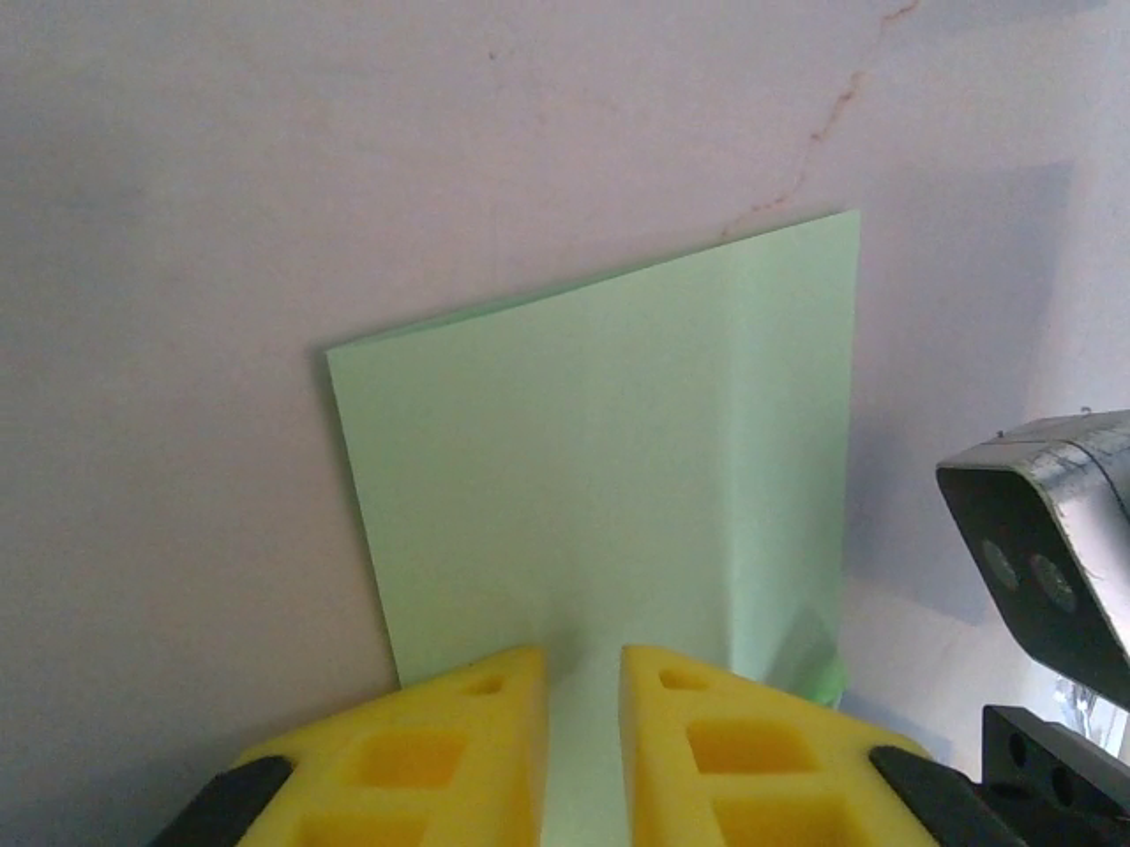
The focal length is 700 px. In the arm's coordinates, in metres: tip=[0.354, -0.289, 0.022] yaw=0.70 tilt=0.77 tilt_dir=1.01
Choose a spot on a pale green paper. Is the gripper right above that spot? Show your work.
Pale green paper: at (597, 468)
Spot straight below the gripper: (562, 670)
Error right in the picture ≈ 0.006 m
Error up in the picture ≈ 0.027 m
Picture right, in the arm's axes = (cos(yaw), sin(yaw)) = (cos(0.70), sin(0.70)) = (0.765, 0.644)
Picture up, in the arm's axes = (-sin(yaw), cos(yaw)) = (-0.644, 0.765)
Move = error right × picture right + error up × picture up = 0.006 × (0.765, 0.644) + 0.027 × (-0.644, 0.765) = (-0.013, 0.025) m
New position = tip + move = (0.354, -0.289) + (-0.013, 0.025) = (0.341, -0.264) m
Length of the move = √((-0.013)² + 0.025²) = 0.028 m
Lined up (within 0.02 m)? 0.028 ≥ 0.02, so no
